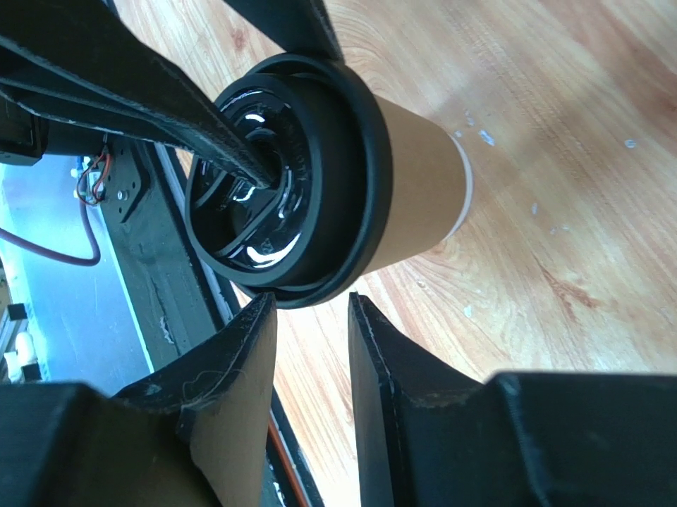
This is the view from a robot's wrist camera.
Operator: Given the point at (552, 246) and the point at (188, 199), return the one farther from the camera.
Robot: point at (552, 246)
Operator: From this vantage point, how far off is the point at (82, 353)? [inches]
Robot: 22.4
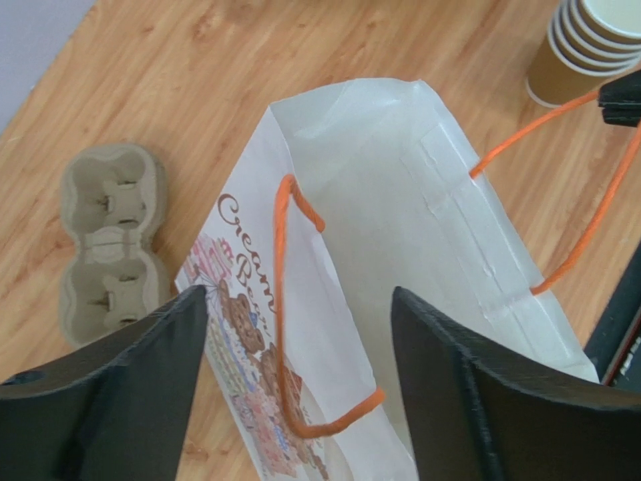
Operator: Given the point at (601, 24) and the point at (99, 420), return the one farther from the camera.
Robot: point at (601, 24)
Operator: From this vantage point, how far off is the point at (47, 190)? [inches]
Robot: 19.9
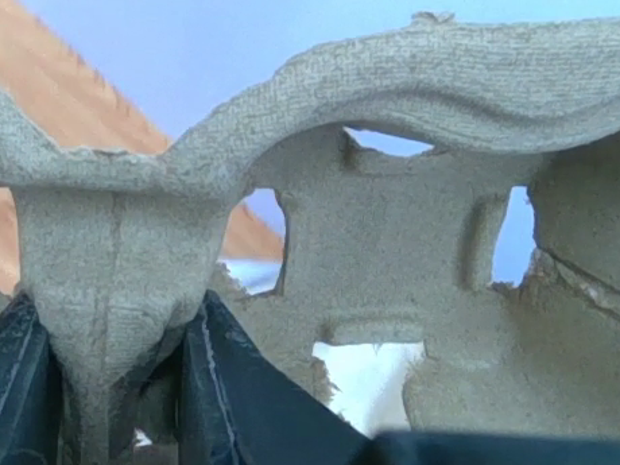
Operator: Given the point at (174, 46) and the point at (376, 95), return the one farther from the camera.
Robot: point at (174, 46)
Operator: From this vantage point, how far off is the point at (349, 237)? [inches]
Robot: 6.5
